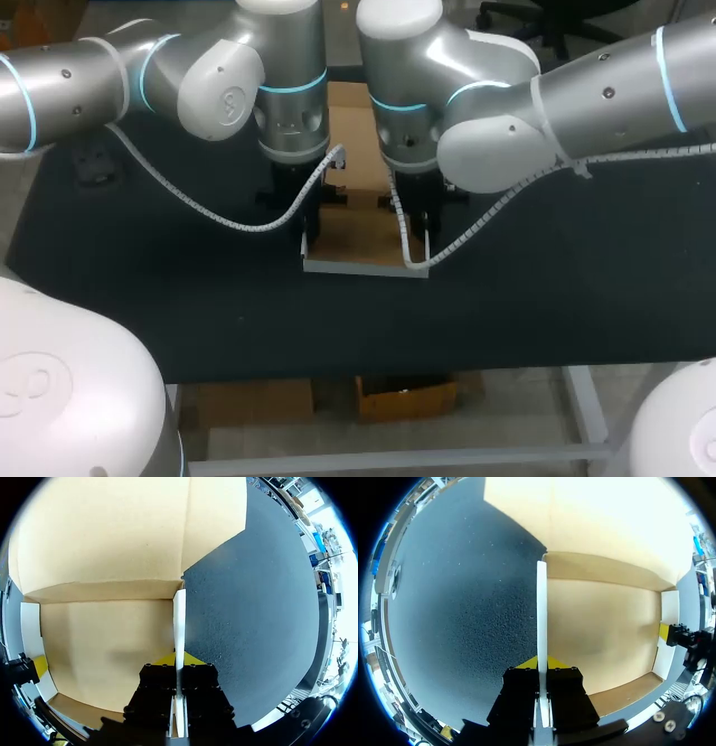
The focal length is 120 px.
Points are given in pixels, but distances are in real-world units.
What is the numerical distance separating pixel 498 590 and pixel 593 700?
0.172 m

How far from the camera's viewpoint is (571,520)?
10.2 cm

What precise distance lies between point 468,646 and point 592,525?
0.201m

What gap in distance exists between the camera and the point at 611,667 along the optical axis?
110mm

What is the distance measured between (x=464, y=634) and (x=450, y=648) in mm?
35

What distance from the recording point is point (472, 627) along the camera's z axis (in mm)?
109

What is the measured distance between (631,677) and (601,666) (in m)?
0.067

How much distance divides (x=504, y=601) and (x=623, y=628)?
0.128 meters

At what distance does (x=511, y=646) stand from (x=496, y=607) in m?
0.040

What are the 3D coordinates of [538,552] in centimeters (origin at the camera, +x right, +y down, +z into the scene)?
(-0.3, -6.2, 10.6)

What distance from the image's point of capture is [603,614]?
0.106 metres

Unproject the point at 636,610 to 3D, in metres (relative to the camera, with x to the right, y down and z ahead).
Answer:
(0.112, -0.006, 0.107)

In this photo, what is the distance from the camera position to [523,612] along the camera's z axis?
0.109 m

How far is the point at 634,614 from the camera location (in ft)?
0.351

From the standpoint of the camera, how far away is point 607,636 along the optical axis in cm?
10.8

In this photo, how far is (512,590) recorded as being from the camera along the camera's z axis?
10.7cm

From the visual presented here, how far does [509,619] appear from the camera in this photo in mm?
109

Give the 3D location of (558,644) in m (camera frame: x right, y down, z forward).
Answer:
(0.016, 0.028, 0.109)
